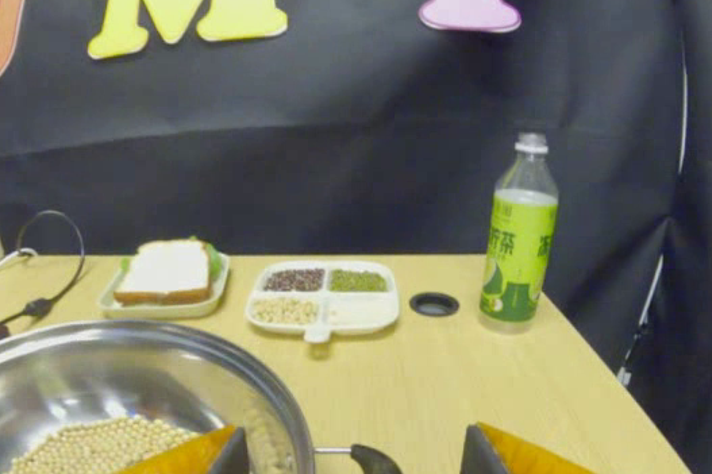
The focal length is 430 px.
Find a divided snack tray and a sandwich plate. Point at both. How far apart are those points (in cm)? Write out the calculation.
Divided snack tray: pixel (347, 313), depth ≈ 44.1 cm
Sandwich plate: pixel (114, 307), depth ≈ 43.3 cm
Gap in the image plane ≈ 26.4 cm
Depth gap = 44.1 - 43.3 = 0.8 cm
Total distance = √(gap in the image plane² + depth gap²) = √(26.4² + 0.8²) = 26.4 cm
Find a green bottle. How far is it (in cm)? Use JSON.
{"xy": [522, 219], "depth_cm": 37.3}
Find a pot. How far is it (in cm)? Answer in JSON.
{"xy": [89, 370], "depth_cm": 27.1}
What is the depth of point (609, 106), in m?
0.64
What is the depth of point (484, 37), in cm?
60.2
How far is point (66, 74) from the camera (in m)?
0.57
